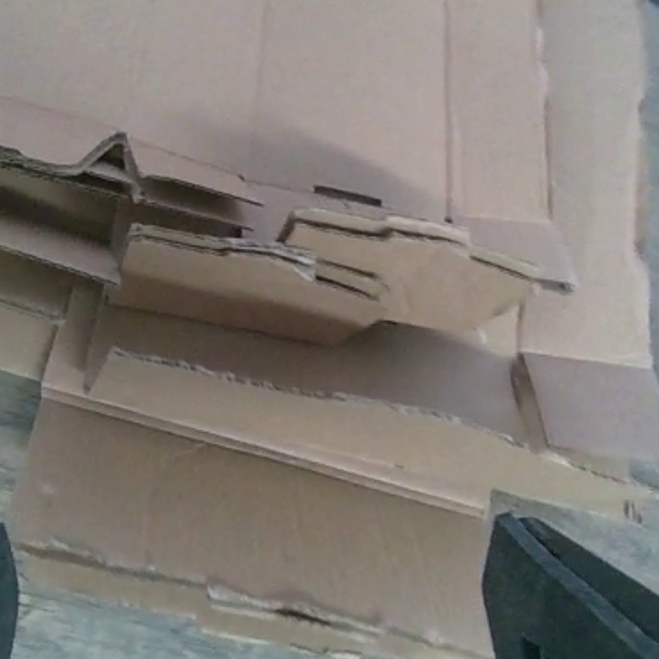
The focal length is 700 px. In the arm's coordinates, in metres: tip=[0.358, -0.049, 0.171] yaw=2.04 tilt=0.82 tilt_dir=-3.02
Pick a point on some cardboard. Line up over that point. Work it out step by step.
Cardboard: at (258, 536)
Where the gripper would land: (112, 551)
Error right in the picture: about 0.048 m
Error up in the picture: about 0.005 m
Picture right, in the arm's axes = (cos(yaw), sin(yaw)) = (cos(2.04), sin(2.04)) = (-0.452, 0.892)
Picture up, in the arm's axes = (-sin(yaw), cos(yaw)) = (-0.892, -0.452)
Move = error right * picture right + error up * picture up = 0.048 * (-0.452, 0.892) + 0.005 * (-0.892, -0.452) = (-0.026, 0.041) m
Goal = tip + move = (0.358, -0.049) + (-0.026, 0.041) = (0.332, -0.008) m
Distance to move = sqrt((-0.026)^2 + 0.041^2) = 0.049 m
Lined up to begin with (within 0.02 m)? 0.049 >= 0.02, so no
